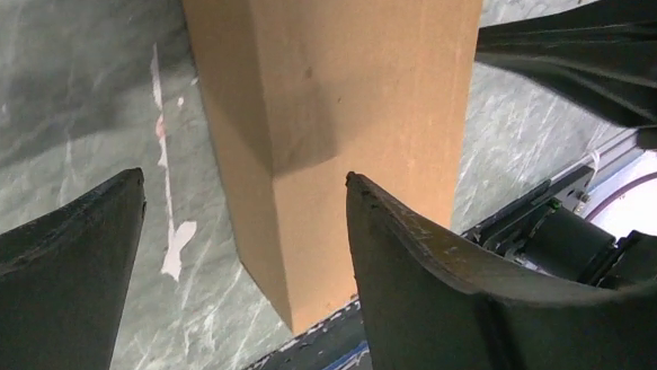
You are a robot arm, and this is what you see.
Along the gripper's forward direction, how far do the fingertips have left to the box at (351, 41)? About 1.1 inches.
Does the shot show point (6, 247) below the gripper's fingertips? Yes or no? Yes.
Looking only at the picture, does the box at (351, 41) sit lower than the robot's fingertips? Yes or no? No.
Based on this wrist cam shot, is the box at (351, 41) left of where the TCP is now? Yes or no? No.
